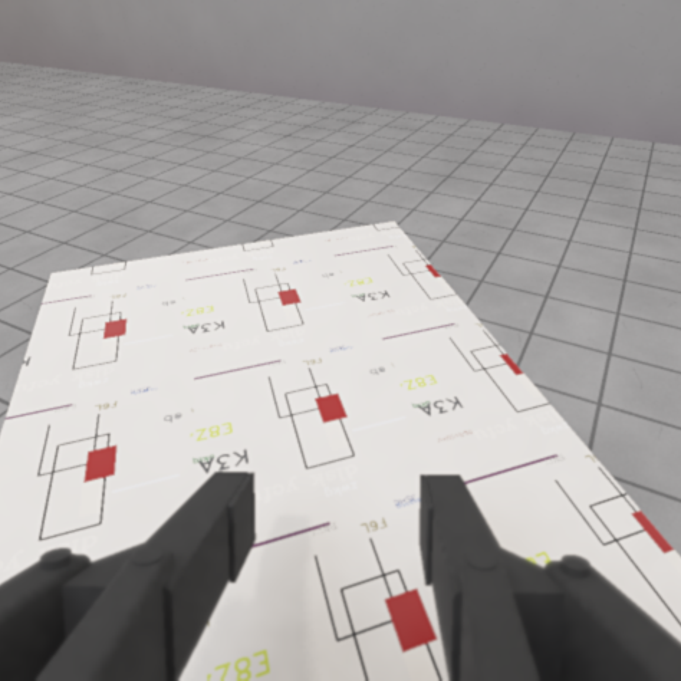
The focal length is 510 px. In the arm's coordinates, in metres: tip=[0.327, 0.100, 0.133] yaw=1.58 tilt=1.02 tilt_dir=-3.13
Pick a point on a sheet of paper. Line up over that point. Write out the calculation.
Sheet of paper: at (328, 444)
Spot straight below the gripper: (343, 580)
Error right in the picture ≈ -0.009 m
Error up in the picture ≈ 0.051 m
Picture right, in the arm's axes = (cos(yaw), sin(yaw)) = (cos(1.58), sin(1.58)) = (-0.009, 1.000)
Picture up, in the arm's axes = (-sin(yaw), cos(yaw)) = (-1.000, -0.009)
Move = error right × picture right + error up × picture up = -0.009 × (-0.009, 1.000) + 0.051 × (-1.000, -0.009) = (-0.051, -0.009) m
Goal = tip + move = (0.327, 0.100) + (-0.051, -0.009) = (0.276, 0.091) m
Length of the move = √((-0.051)² + (-0.009)²) = 0.052 m
Lined up to begin with (within 0.02 m)? 0.052 ≥ 0.02, so no
